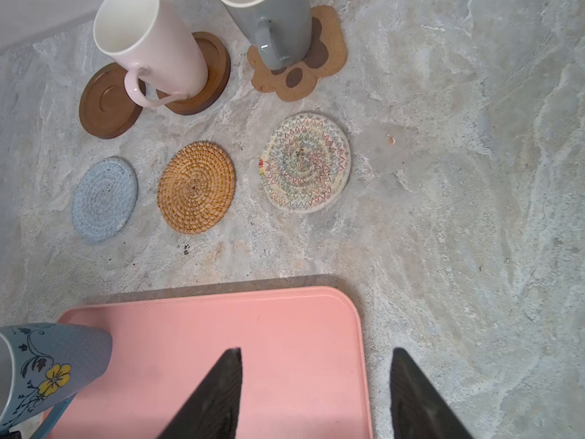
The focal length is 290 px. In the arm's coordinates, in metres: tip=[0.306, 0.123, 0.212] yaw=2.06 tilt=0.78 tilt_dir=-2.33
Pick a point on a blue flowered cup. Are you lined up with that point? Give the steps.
Blue flowered cup: pixel (42, 370)
Going straight down, the gripper lands at: (368, 312)
Gap right in the picture ~ -0.287 m
Gap up in the picture ~ -0.043 m
Picture right, in the arm's axes = (cos(yaw), sin(yaw)) = (cos(2.06), sin(2.06)) = (-0.470, 0.883)
Picture up, in the arm's axes = (-sin(yaw), cos(yaw)) = (-0.883, -0.470)
Move = gap right * picture right + gap up * picture up = -0.287 * (-0.470, 0.883) + (-0.043) * (-0.883, -0.470) = (0.173, -0.233) m
Goal = tip + move = (0.306, 0.123) + (0.173, -0.233) = (0.479, -0.110) m
Length of the move = sqrt(0.173**2 + (-0.233)**2) = 0.290 m
Lined up (within 0.02 m)? 0.290 >= 0.02, so no
